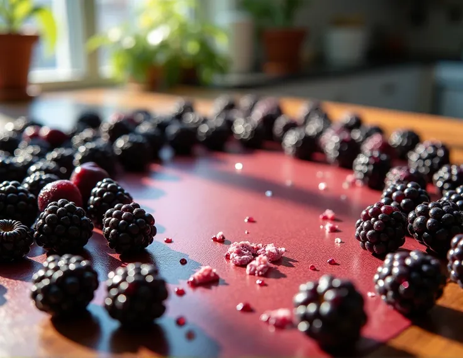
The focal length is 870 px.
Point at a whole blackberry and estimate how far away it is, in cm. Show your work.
Pixel: (330, 312)
Edges: (304, 284), (357, 340)
Span in pixels = sqrt((357 - 304)^2 + (340 - 284)^2) = 77 px
Real span ≈ 2.3 cm
Distance from the camera = focal length * real span / span in pixels = 870 * 2.3 / 77 = 26.0 cm
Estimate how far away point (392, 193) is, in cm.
36.4
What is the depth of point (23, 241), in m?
0.318
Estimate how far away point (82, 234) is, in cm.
32.7
